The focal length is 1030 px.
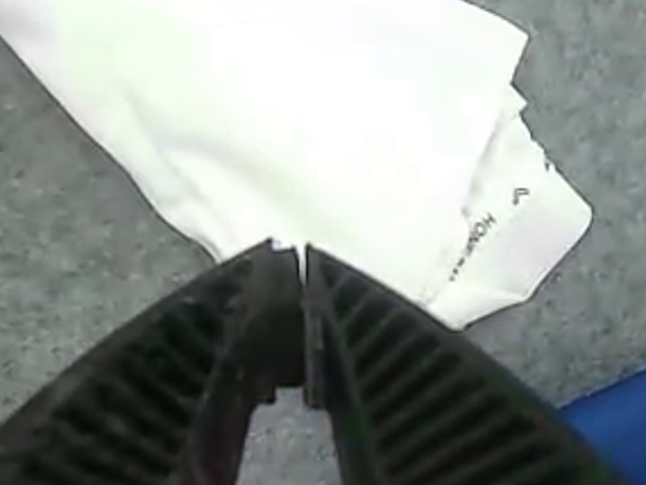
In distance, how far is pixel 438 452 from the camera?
9.9cm

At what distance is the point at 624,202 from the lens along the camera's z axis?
326mm

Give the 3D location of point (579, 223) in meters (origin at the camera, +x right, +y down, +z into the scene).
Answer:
(0.079, -0.006, 0.317)

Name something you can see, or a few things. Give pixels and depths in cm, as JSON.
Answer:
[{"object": "white shirt", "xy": [239, 41], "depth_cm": 28.3}]

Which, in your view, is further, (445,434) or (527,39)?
(527,39)

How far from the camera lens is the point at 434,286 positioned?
0.30 metres

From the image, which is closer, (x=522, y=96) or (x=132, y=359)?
(x=132, y=359)

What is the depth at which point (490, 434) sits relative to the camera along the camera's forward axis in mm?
101

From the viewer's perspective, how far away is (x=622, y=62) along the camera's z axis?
0.32 metres

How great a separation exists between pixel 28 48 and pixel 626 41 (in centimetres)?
18.0

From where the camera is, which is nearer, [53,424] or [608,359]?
[53,424]

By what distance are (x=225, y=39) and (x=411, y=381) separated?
0.19m

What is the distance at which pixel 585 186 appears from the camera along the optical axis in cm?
32.1

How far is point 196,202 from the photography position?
0.29 m

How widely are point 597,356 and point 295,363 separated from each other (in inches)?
8.67

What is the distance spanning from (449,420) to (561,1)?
23.4cm

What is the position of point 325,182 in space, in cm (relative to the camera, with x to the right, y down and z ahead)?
(0.1, -1.7, 29.6)

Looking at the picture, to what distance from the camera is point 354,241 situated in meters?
0.30
